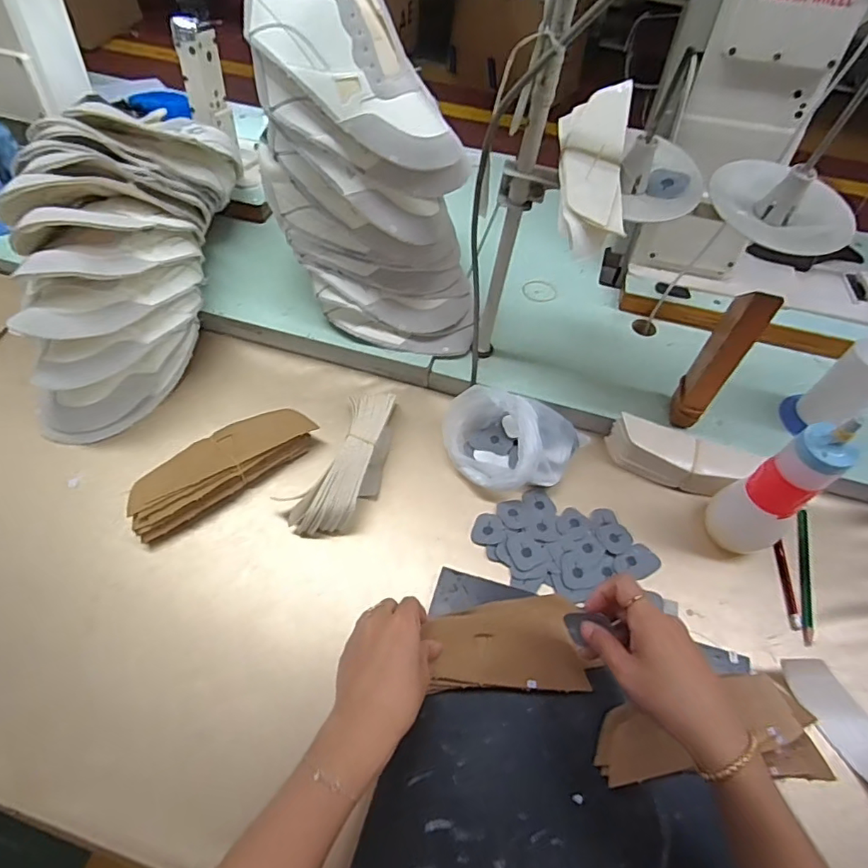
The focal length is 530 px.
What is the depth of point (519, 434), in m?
0.571
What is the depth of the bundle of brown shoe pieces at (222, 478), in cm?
59.1
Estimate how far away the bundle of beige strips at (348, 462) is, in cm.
59.8
